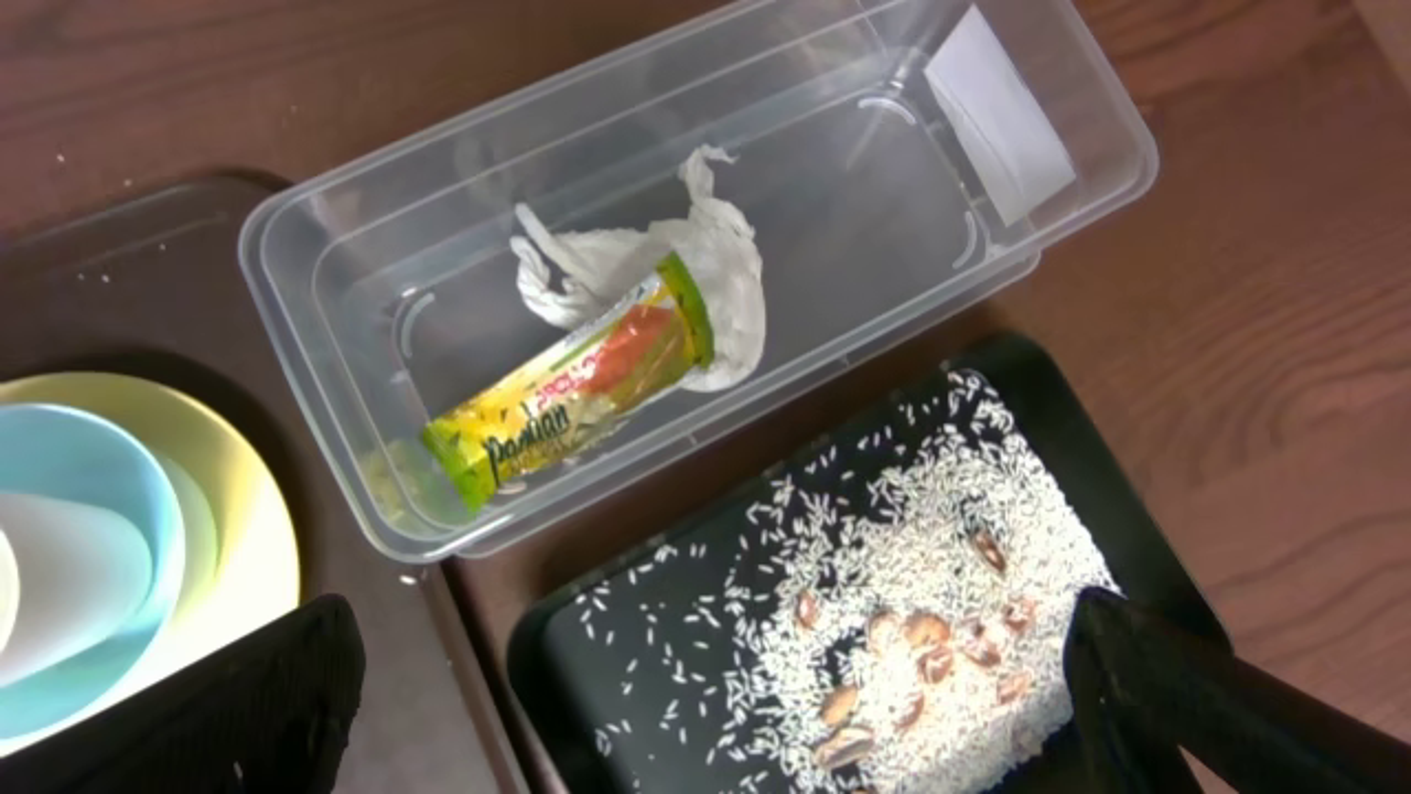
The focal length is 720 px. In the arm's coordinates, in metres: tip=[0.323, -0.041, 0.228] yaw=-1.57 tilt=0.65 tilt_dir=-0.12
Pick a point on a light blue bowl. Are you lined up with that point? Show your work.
Light blue bowl: pixel (71, 455)
Spot straight below the gripper: (652, 581)
Error right in the image ≈ -0.221 m
Error up in the image ≈ 0.046 m
Image right, in the arm's axes = (cos(yaw), sin(yaw)) = (cos(-1.57), sin(-1.57)) = (0.001, -1.000)
Image up, in the arm's axes = (-sin(yaw), cos(yaw)) = (1.000, 0.001)
Move = error right × image right + error up × image up = -0.221 × (0.001, -1.000) + 0.046 × (1.000, 0.001) = (0.046, 0.221) m
Goal = tip + move = (0.323, -0.041) + (0.046, 0.221) = (0.369, 0.180) m
Distance to move = √(0.046² + 0.221²) = 0.226 m
Lined up (within 0.02 m)? 0.226 ≥ 0.02, so no
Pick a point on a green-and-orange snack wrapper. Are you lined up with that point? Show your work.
Green-and-orange snack wrapper: pixel (556, 406)
Spot straight below the gripper: (652, 581)
Error right in the image ≈ -0.044 m
Error up in the image ≈ 0.074 m
Image right, in the arm's axes = (cos(yaw), sin(yaw)) = (cos(-1.57), sin(-1.57)) = (0.001, -1.000)
Image up, in the arm's axes = (-sin(yaw), cos(yaw)) = (1.000, 0.001)
Move = error right × image right + error up × image up = -0.044 × (0.001, -1.000) + 0.074 × (1.000, 0.001) = (0.074, 0.044) m
Goal = tip + move = (0.323, -0.041) + (0.074, 0.044) = (0.397, 0.003) m
Distance to move = √(0.074² + 0.044²) = 0.086 m
Lined up (within 0.02 m)? 0.086 ≥ 0.02, so no
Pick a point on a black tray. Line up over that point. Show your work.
Black tray: pixel (561, 680)
Spot straight below the gripper: (652, 581)
Error right in the image ≈ -0.040 m
Error up in the image ≈ -0.043 m
Image right, in the arm's axes = (cos(yaw), sin(yaw)) = (cos(-1.57), sin(-1.57)) = (0.001, -1.000)
Image up, in the arm's axes = (-sin(yaw), cos(yaw)) = (1.000, 0.001)
Move = error right × image right + error up × image up = -0.040 × (0.001, -1.000) + (-0.043) × (1.000, 0.001) = (-0.043, 0.040) m
Goal = tip + move = (0.323, -0.041) + (-0.043, 0.040) = (0.280, -0.001) m
Distance to move = √((-0.043)² + 0.040²) = 0.059 m
Lined up before the move (within 0.02 m)? 0.059 ≥ 0.02, so no
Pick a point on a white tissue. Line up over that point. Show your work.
White tissue: pixel (605, 256)
Spot straight below the gripper: (652, 581)
Error right in the image ≈ -0.025 m
Error up in the image ≈ 0.141 m
Image right, in the arm's axes = (cos(yaw), sin(yaw)) = (cos(-1.57), sin(-1.57)) = (0.001, -1.000)
Image up, in the arm's axes = (-sin(yaw), cos(yaw)) = (1.000, 0.001)
Move = error right × image right + error up × image up = -0.025 × (0.001, -1.000) + 0.141 × (1.000, 0.001) = (0.141, 0.025) m
Goal = tip + move = (0.323, -0.041) + (0.141, 0.025) = (0.464, -0.016) m
Distance to move = √(0.141² + 0.025²) = 0.143 m
Lined up before the move (within 0.02 m)? 0.143 ≥ 0.02, so no
